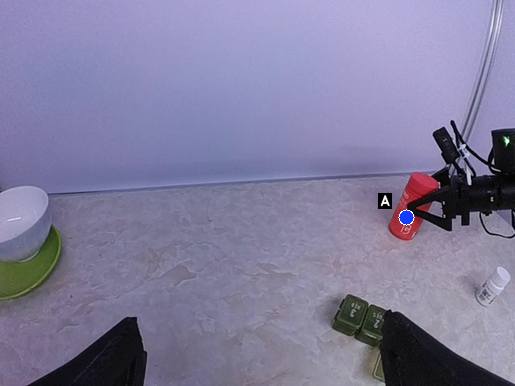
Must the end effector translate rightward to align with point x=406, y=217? Yep.
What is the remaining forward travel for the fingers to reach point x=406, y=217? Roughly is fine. 29 centimeters more.
